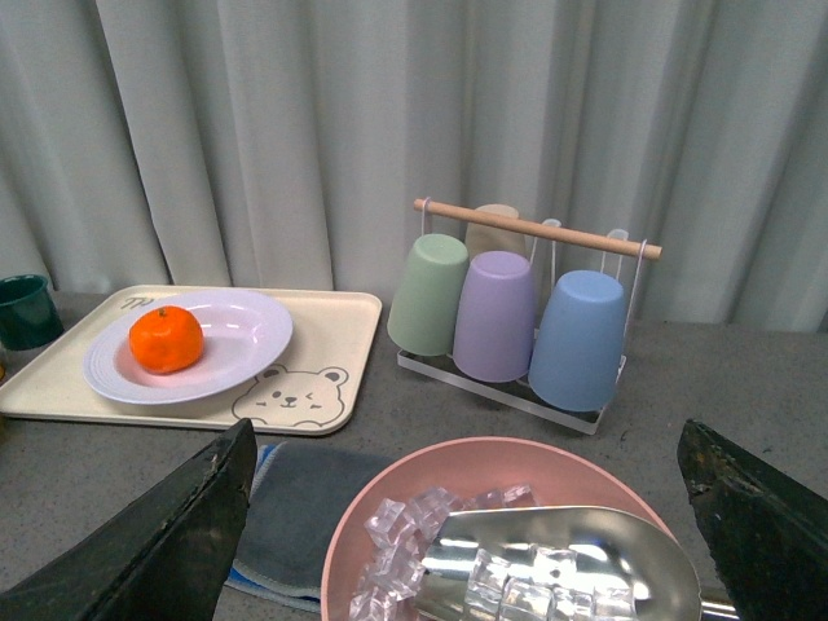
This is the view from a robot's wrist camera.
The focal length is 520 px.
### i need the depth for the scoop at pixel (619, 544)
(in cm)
28.4 centimeters

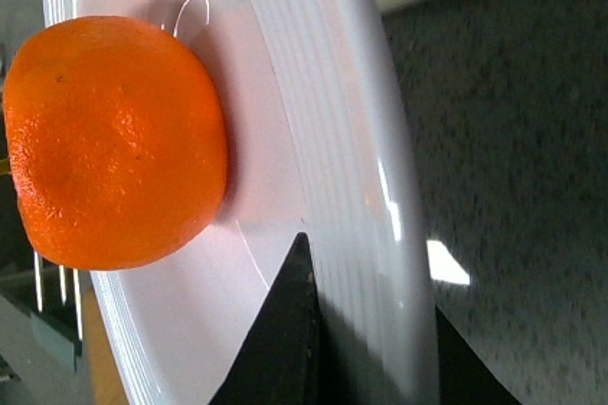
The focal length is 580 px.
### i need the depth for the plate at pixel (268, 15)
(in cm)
7.8 centimeters

